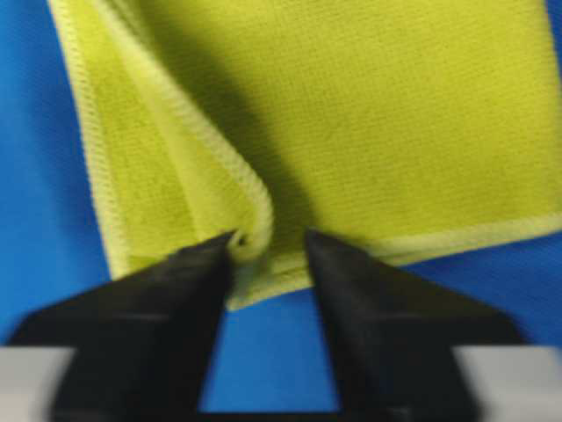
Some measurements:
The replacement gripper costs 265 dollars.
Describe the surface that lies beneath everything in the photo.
It is a plain, bright blue surface.
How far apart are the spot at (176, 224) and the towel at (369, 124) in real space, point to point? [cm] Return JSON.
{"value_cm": 6.6}
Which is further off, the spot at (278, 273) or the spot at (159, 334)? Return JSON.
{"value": "spot at (278, 273)"}
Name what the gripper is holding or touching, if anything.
The edge of a yellow-green cloth.
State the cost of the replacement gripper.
265 dollars
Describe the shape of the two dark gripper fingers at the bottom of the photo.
They taper towards their tips, getting wider near the bottom of the photo.
